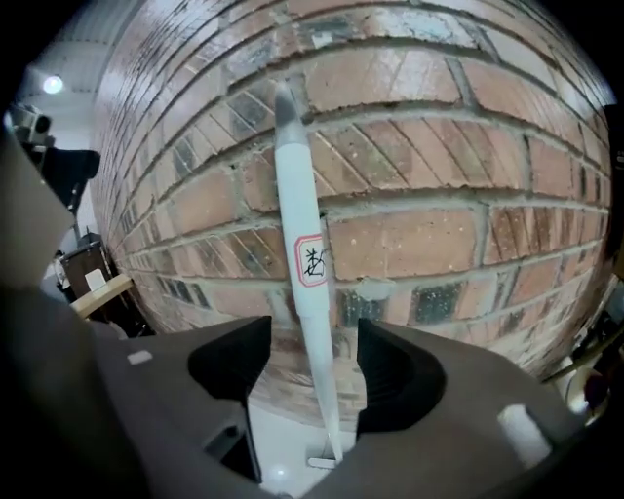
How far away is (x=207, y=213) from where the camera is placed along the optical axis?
0.428 feet

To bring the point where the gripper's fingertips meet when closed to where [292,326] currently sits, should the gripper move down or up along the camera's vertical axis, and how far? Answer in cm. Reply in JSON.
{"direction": "down", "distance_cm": 3.6}

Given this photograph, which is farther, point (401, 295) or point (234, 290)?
point (234, 290)

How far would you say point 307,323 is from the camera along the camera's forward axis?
90 mm

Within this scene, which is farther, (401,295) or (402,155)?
(401,295)

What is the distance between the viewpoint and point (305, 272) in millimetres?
81

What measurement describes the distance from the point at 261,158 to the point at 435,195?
126mm

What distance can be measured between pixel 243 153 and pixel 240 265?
0.104 m

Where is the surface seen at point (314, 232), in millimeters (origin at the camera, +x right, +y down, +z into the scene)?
(0, -9, 80)

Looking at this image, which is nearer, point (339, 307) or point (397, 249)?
point (397, 249)

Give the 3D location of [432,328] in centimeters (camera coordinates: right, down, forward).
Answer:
(11.6, 8.0, 11.1)

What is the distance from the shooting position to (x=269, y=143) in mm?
93

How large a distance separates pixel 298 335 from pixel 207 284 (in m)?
0.139

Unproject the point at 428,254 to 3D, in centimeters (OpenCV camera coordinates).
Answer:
(8.3, 0.5, 9.2)

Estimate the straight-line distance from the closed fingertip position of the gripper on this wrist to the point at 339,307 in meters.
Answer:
0.036

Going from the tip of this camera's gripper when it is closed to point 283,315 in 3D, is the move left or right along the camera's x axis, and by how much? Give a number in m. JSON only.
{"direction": "left", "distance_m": 0.027}

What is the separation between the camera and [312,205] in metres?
0.086

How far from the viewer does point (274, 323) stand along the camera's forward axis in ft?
0.524

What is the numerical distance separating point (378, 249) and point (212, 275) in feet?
0.614

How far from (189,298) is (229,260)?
0.167 metres

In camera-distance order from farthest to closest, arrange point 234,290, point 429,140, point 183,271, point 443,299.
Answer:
1. point 183,271
2. point 234,290
3. point 443,299
4. point 429,140

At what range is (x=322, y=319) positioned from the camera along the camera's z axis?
0.296 ft

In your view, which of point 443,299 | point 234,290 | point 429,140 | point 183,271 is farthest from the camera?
point 183,271

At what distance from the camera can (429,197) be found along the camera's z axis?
0.261ft

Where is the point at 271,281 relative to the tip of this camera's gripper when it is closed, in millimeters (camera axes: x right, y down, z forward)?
(-34, -21, 30)

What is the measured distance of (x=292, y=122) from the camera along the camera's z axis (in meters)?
0.078

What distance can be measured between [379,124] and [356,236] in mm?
77
